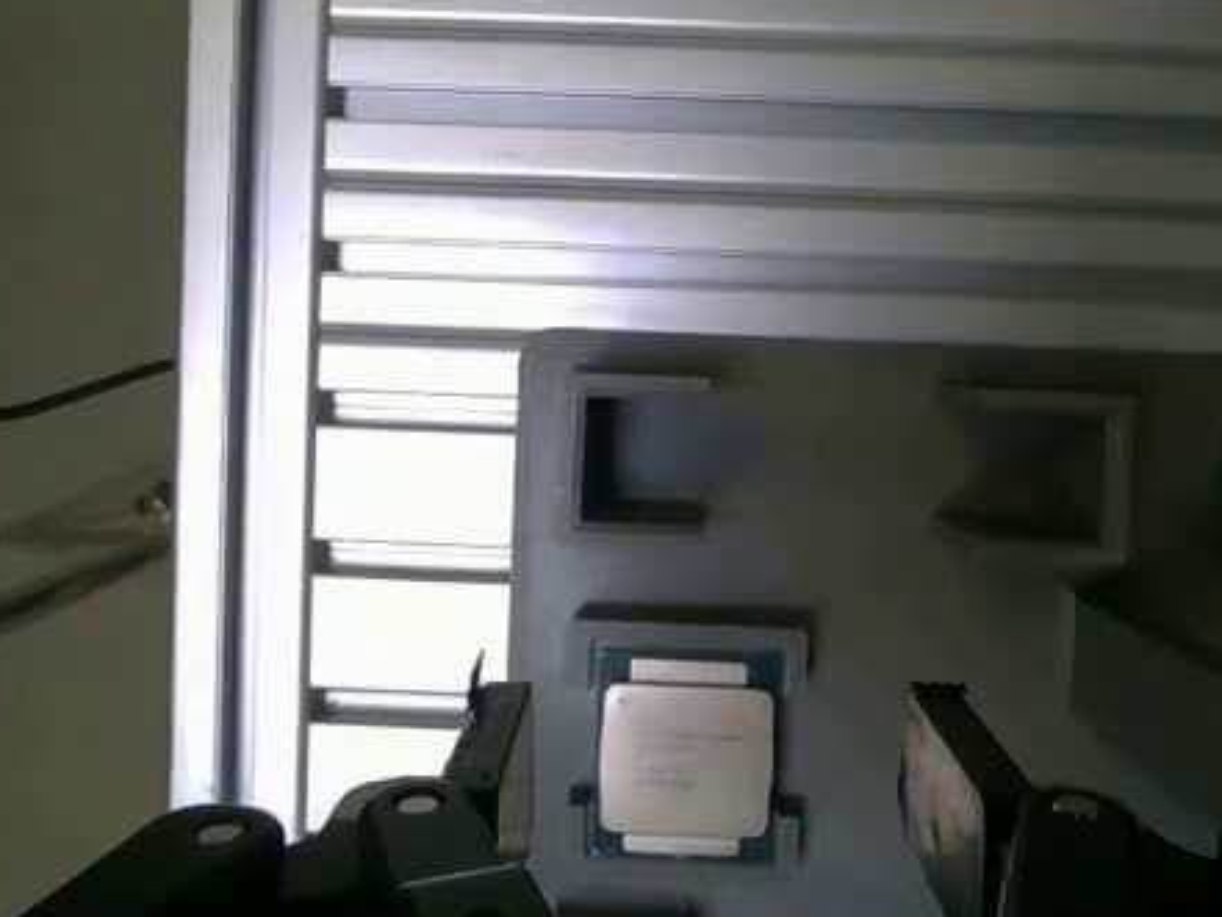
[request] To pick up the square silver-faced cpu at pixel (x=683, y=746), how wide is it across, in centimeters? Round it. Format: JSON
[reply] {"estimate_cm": 4}
